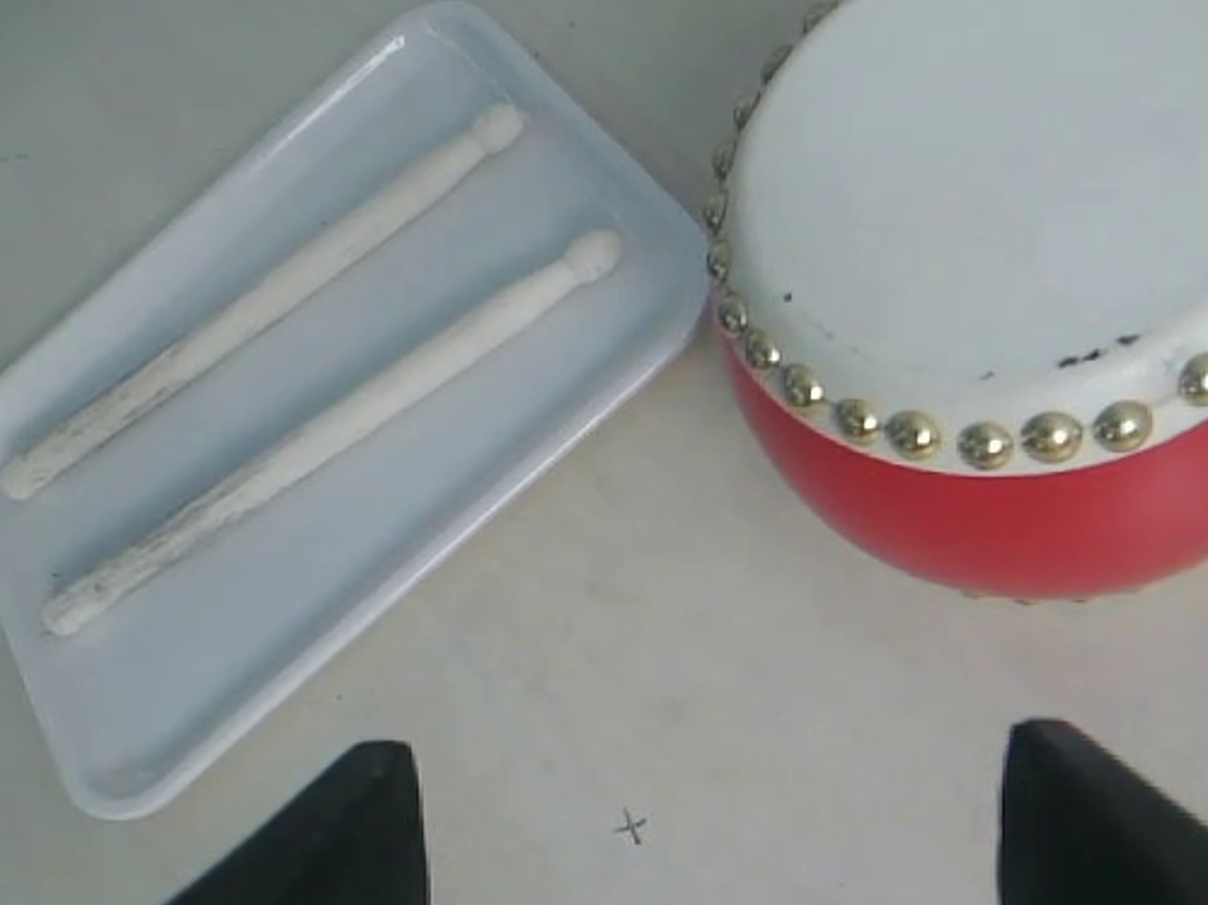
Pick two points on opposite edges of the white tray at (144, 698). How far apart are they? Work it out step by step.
True span ≈ 26.2 cm
Opposite edges: (12, 649), (600, 131)
Span in pixels = √((600 − 12)² + (649 − 131)²) = 784 px
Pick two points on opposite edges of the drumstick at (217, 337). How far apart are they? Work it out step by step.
True span ≈ 22.7 cm
Opposite edges: (7, 492), (520, 115)
Span in pixels = √((520 − 7)² + (492 − 115)²) = 637 px
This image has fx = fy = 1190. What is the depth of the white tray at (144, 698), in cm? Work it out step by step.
Distance from the camera = focal length × true span / span in pixels = 1190 × 26.2 / 784 = 39.8 cm
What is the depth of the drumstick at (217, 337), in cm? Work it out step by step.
Distance from the camera = focal length × true span / span in pixels = 1190 × 22.7 / 637 = 42.4 cm
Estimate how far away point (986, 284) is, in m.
0.211
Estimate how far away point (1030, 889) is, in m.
0.111
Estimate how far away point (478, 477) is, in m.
0.365
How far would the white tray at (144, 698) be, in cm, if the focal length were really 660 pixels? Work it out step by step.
Distance from the camera = focal length × true span / span in pixels = 660 × 26.2 / 784 = 22.1 cm
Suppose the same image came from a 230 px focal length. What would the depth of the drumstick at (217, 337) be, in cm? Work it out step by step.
Distance from the camera = focal length × true span / span in pixels = 230 × 22.7 / 637 = 8.2 cm
